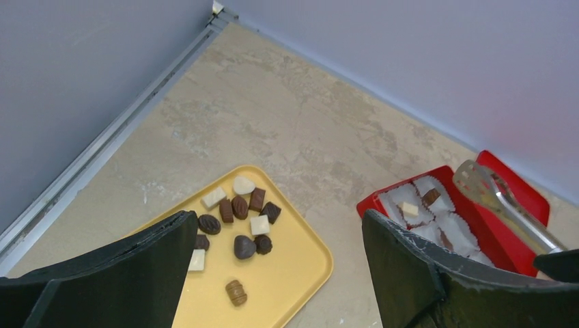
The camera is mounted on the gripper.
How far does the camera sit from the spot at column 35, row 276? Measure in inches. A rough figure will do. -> 3 inches
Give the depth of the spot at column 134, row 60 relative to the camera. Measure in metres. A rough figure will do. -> 0.48 metres
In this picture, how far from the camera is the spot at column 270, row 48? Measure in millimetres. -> 649 millimetres
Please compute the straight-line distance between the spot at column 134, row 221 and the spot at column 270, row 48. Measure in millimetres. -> 453 millimetres
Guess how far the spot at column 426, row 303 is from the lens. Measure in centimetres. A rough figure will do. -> 8 centimetres
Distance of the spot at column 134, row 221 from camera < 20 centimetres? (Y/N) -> N
